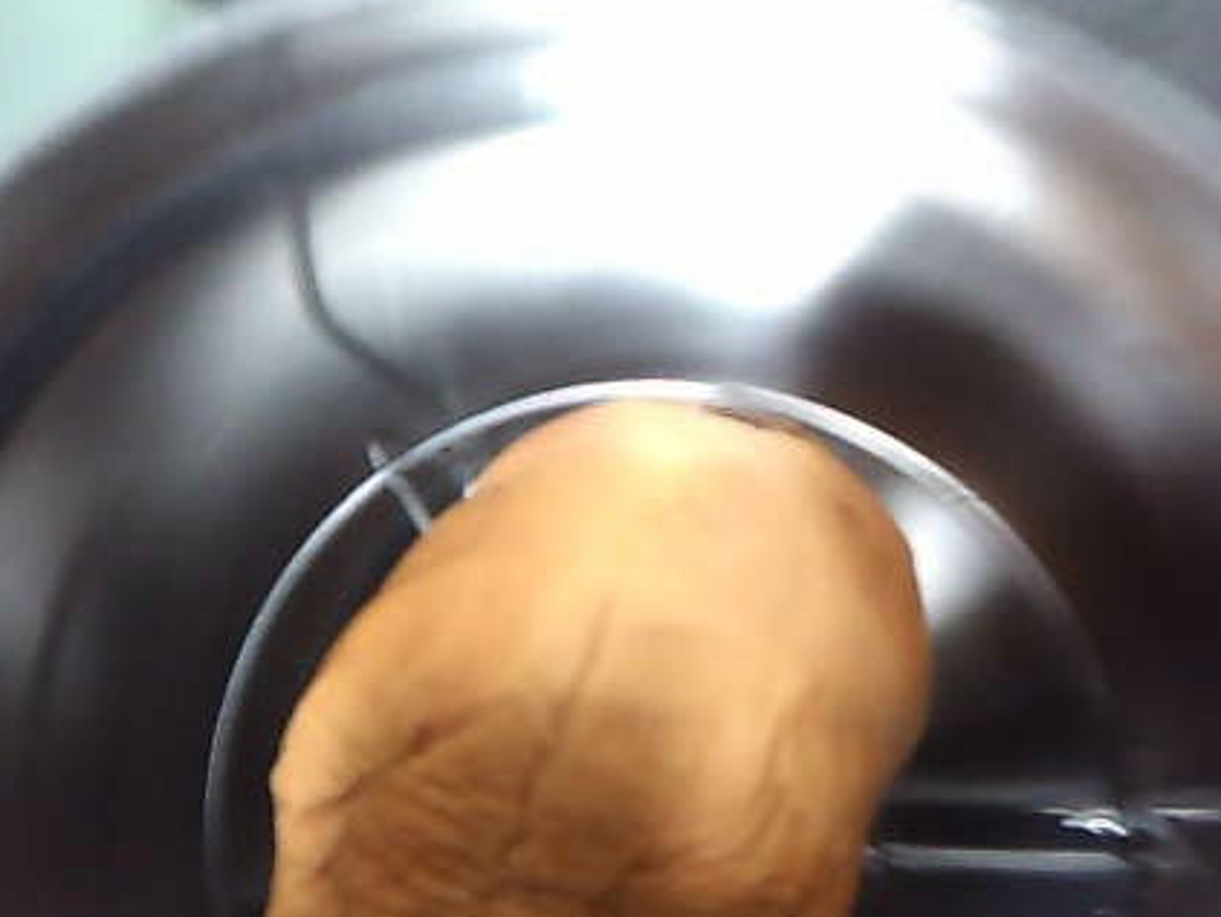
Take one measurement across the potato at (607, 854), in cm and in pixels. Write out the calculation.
Physical size ≈ 4.2 cm
Opposite edges: (279, 854), (857, 854)
Size in pixels = 857 − 279 = 578 px
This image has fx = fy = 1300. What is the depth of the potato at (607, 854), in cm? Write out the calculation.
Distance = focal length × physical size ÷ size in pixels = 1300 × 4.2 ÷ 578 = 9.4 cm
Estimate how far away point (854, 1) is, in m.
0.13
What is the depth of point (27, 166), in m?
0.14
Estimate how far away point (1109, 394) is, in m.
0.13
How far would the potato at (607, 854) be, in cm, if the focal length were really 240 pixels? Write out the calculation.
Distance = focal length × physical size ÷ size in pixels = 240 × 4.2 ÷ 578 = 1.7 cm
